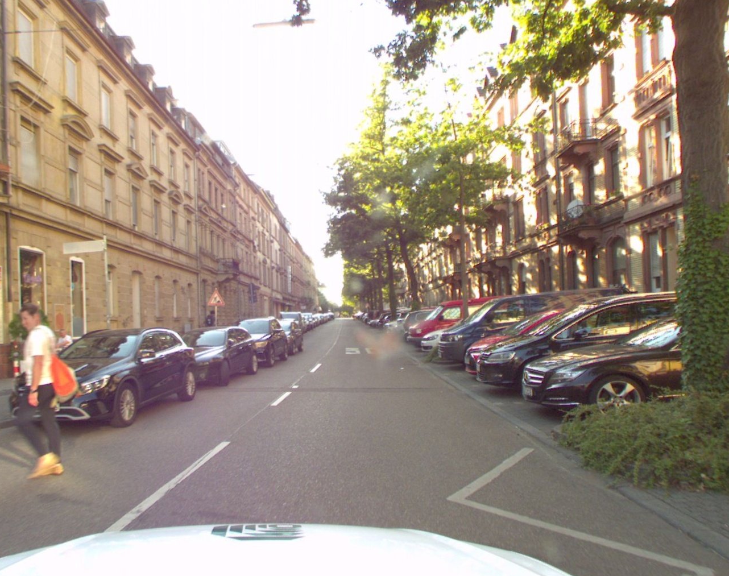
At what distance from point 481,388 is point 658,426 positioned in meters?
6.22

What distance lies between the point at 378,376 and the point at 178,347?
6.03 m

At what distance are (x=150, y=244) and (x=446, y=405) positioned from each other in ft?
64.8

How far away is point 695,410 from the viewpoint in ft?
20.3

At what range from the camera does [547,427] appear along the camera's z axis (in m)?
7.79

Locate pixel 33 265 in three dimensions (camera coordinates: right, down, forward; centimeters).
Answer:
(-1051, -75, 1580)

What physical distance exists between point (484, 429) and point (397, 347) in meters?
19.0

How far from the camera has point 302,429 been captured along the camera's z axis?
7.65 meters

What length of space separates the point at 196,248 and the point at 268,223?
3448 cm

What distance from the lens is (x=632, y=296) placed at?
10834 millimetres

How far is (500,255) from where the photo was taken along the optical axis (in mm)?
41773

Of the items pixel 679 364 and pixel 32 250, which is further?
pixel 32 250

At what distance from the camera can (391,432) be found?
7.50m

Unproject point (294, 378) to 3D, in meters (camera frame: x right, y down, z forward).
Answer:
(-1.88, 2.30, 13.95)

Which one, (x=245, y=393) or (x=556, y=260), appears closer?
(x=245, y=393)

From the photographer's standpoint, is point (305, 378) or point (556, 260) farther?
point (556, 260)

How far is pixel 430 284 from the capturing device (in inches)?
2937

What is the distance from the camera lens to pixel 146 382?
8484 mm

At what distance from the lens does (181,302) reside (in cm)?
3001

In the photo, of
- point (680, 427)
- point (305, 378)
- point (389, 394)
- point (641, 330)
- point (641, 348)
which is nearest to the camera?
point (680, 427)

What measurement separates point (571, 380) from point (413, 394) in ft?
12.1

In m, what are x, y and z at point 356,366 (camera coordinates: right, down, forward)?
(-0.41, 2.44, 17.61)

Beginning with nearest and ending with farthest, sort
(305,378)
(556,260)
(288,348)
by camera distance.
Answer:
(305,378) < (288,348) < (556,260)
